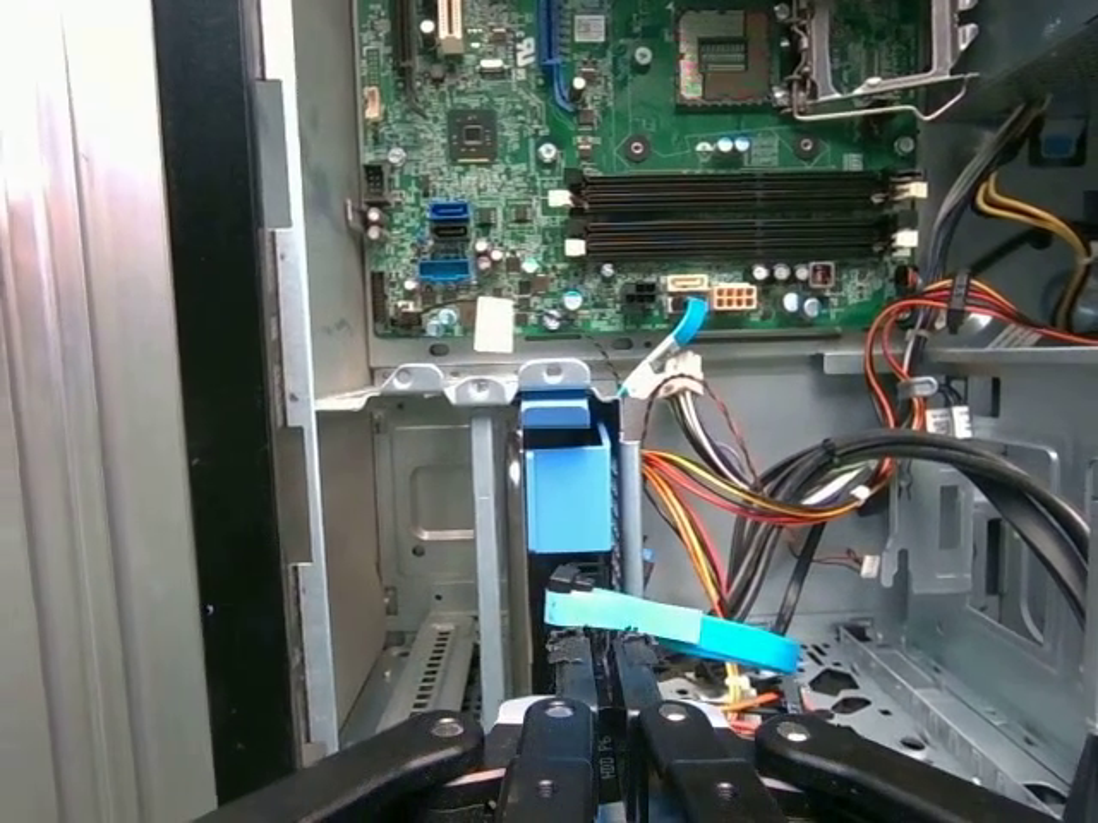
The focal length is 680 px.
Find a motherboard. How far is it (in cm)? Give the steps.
Location: (589, 163)
Edges: (364, 168), (910, 168)
Span in pixels = 910 − 364 = 546 px
Real span ≈ 23.9 cm
Distance = focal length × real span / span in pixels = 680 × 23.9 / 546 = 29.8 cm
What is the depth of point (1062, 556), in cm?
20.4
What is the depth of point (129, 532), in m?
0.32
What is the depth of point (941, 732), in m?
0.24
